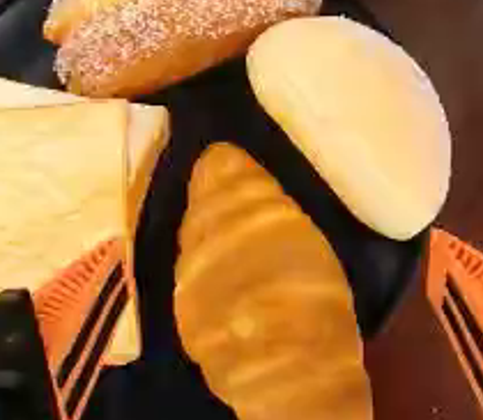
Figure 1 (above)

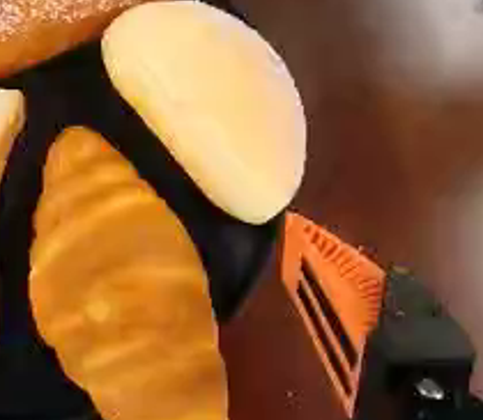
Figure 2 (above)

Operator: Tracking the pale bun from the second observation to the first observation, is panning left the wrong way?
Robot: yes
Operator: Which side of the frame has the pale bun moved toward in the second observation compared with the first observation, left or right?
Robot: left
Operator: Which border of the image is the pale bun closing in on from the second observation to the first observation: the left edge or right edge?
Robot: right edge
